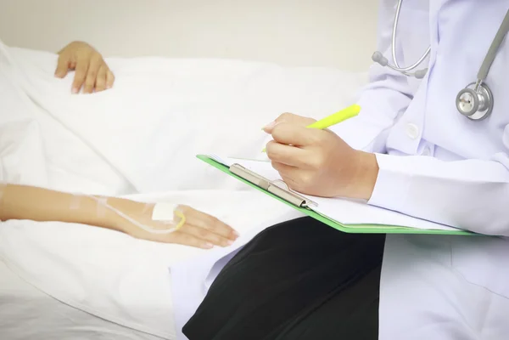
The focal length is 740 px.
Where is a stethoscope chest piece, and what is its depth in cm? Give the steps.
Location: (475, 101)
Endpoints: (467, 117), (483, 83)
Apparent size = √((483 − 467)² + (117 − 83)²) = 38 px
Real size ≈ 4.4 cm
Depth = focal length × real size / apparent size = 740 × 4.4 / 38 = 85.7 cm
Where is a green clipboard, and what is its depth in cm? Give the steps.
Location: (329, 221)
Endpoints: (197, 155), (477, 234)
Apparent size = √((477 − 197)² + (234 − 155)²) = 291 px
Real size ≈ 29.5 cm
Depth = focal length × real size / apparent size = 740 × 29.5 / 291 = 75.0 cm
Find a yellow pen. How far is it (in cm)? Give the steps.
Location: (334, 118)
Endpoints: (261, 150), (360, 107)
Apparent size = √((360 − 261)² + (150 − 107)²) = 108 px
Real size ≈ 11.6 cm
Depth = focal length × real size / apparent size = 740 × 11.6 / 108 = 79.5 cm
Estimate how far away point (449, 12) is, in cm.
89.7
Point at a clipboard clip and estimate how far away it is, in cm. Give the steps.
Location: (272, 186)
Endpoints: (230, 166), (316, 206)
Apparent size = √((316 − 230)² + (206 − 166)²) = 95 px
Real size ≈ 10.4 cm
Depth = focal length × real size / apparent size = 740 × 10.4 / 95 = 81.0 cm
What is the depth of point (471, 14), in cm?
88.3
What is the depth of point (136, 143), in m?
1.183
